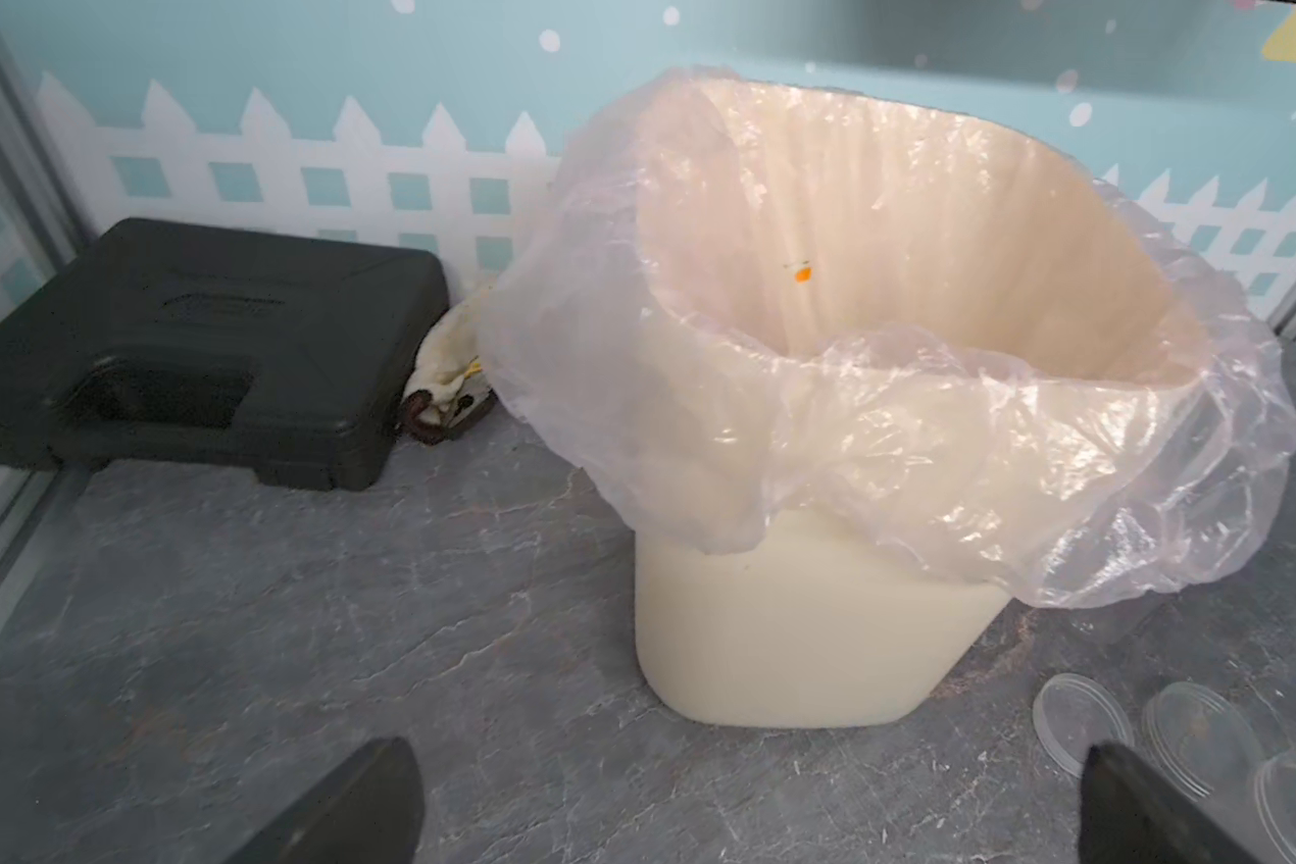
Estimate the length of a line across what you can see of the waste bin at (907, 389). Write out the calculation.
Real size: about 24.9 cm
Opposite edges: (607, 499), (1150, 219)
Size in the image = sqrt((1150 - 607)^2 + (499 - 219)^2) = 611 px
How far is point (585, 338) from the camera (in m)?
0.218
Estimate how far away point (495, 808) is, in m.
0.337
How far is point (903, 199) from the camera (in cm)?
37.1
